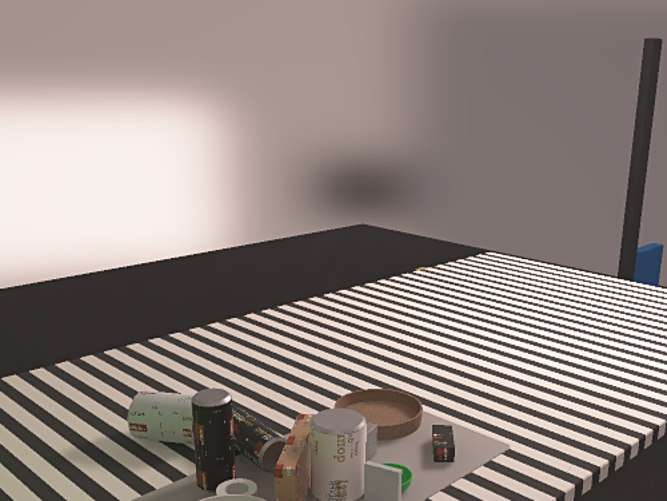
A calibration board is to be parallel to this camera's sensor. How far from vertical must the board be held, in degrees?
13 degrees
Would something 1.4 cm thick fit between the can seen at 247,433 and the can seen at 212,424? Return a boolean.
true
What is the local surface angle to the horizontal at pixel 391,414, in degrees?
0 degrees
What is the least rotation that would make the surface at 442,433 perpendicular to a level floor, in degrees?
90 degrees
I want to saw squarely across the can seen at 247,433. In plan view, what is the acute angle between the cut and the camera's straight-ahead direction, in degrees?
54 degrees
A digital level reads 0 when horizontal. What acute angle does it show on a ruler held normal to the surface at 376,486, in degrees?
0 degrees
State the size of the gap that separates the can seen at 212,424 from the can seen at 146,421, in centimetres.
7.7 cm
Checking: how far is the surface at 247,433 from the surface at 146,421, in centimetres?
16.5 cm
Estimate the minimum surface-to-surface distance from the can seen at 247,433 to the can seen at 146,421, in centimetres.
1.9 cm
